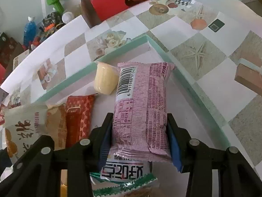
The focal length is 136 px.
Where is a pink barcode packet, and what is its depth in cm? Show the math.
Pixel: (140, 108)
Edges: (114, 110), (166, 112)
Apparent size = √((166 - 114)² + (112 - 110)²) = 52 px
True size ≈ 4.2 cm
Depth = focal length × true size / apparent size = 136 × 4.2 / 52 = 11.0 cm
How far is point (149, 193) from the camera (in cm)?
8.5
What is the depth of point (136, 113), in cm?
9.9
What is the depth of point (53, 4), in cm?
42.8
